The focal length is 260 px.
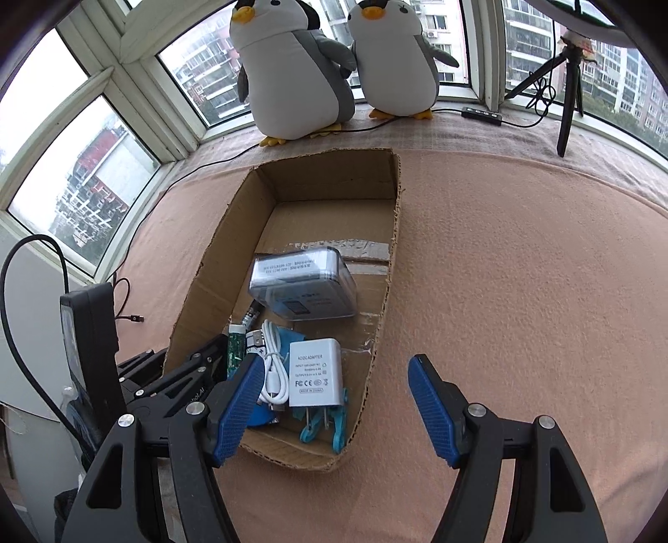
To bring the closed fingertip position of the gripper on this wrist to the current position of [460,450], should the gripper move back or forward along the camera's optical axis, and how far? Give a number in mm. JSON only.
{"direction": "back", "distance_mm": 70}

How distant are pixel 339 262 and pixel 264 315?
110mm

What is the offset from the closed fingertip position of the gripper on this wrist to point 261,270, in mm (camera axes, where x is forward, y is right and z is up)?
(53, -55, 50)

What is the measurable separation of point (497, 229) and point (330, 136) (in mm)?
296

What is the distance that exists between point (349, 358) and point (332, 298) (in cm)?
5.2

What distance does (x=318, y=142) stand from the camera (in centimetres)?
36.8

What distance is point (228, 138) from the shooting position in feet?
1.650

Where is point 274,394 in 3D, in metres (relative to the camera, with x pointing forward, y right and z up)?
(0.165, -0.042, -0.073)

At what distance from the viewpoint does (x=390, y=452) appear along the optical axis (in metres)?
0.165

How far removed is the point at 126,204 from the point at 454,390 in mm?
728

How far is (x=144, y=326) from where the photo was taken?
1.007ft

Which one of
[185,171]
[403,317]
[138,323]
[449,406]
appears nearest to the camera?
[449,406]

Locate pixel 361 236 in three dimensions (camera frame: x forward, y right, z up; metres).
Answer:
(0.249, 0.026, 0.052)

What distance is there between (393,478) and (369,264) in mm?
185

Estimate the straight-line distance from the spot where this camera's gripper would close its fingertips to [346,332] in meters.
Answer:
0.085

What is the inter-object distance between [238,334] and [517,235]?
28.5cm

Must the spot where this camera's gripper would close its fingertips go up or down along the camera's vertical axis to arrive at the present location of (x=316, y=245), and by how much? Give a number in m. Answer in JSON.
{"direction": "up", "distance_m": 0.081}

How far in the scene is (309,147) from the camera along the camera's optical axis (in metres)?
0.369

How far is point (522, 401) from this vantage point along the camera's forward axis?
0.149 m

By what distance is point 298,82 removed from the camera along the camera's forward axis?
11.45 inches

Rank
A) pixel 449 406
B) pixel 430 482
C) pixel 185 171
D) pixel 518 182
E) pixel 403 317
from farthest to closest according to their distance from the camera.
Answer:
pixel 185 171 > pixel 518 182 > pixel 403 317 > pixel 430 482 > pixel 449 406

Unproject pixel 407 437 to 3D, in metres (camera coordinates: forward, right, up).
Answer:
(0.167, 0.055, -0.113)

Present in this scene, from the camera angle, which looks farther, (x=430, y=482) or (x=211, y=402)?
(x=430, y=482)

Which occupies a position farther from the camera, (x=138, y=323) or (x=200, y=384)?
(x=138, y=323)

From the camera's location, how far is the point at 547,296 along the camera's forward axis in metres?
0.175

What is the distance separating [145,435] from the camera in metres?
0.059
